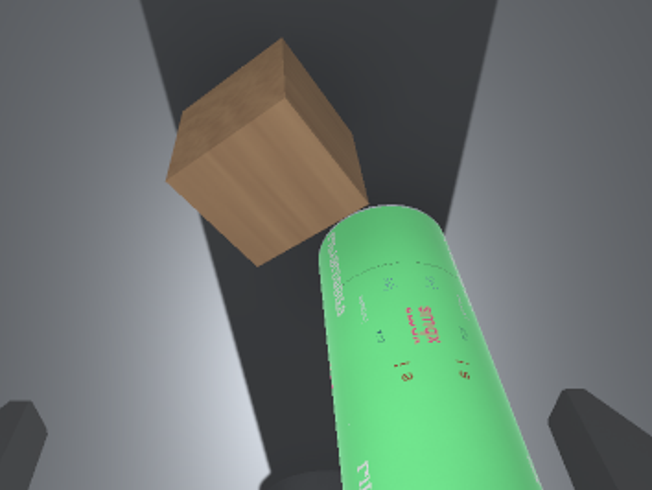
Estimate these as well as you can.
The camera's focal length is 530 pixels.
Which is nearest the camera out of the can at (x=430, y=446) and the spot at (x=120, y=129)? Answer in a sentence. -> Measured from the camera, the closer of the can at (x=430, y=446) and the spot at (x=120, y=129) is the can at (x=430, y=446).
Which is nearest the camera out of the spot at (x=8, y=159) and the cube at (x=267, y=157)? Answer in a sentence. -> Measured from the camera, the closer of the spot at (x=8, y=159) and the cube at (x=267, y=157) is the cube at (x=267, y=157).
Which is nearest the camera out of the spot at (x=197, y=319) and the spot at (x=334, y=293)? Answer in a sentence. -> Measured from the camera, the closer of the spot at (x=197, y=319) and the spot at (x=334, y=293) is the spot at (x=334, y=293).
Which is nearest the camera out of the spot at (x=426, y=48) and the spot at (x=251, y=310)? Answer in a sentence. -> Measured from the camera, the closer of the spot at (x=426, y=48) and the spot at (x=251, y=310) is the spot at (x=426, y=48).
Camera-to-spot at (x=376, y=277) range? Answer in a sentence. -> Relative to the camera, the spot at (x=376, y=277) sits at a depth of 18.2 cm.
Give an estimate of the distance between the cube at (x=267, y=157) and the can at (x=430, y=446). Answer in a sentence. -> Measured point to point, the cube at (x=267, y=157) and the can at (x=430, y=446) are 8.6 cm apart.
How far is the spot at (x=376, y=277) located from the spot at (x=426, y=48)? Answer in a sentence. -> Going straight from the spot at (x=376, y=277) to the spot at (x=426, y=48) covers 7.6 cm.
